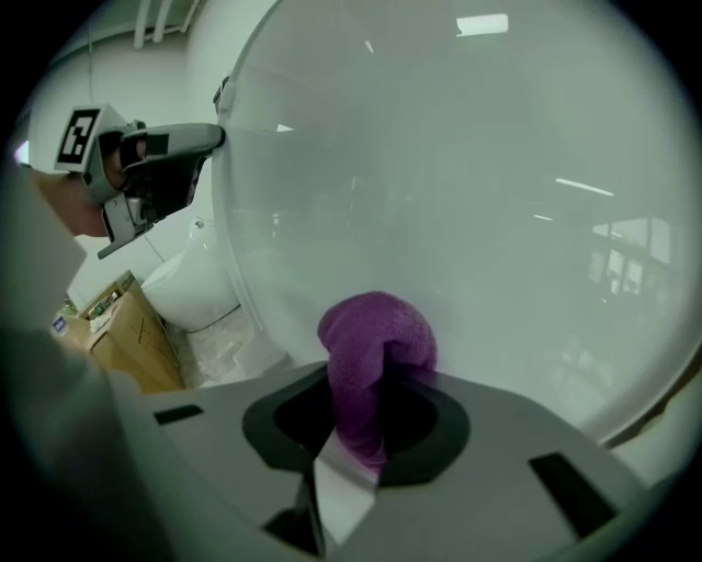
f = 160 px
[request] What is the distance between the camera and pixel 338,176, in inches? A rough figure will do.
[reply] Roughly 3 inches.
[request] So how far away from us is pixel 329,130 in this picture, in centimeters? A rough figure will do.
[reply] About 8 centimeters.
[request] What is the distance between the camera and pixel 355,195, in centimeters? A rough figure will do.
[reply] Maybe 9 centimeters.
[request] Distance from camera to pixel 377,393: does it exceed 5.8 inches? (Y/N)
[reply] N
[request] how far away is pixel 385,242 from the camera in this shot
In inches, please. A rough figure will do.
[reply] About 3 inches.
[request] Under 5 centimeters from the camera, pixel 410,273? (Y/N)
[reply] N
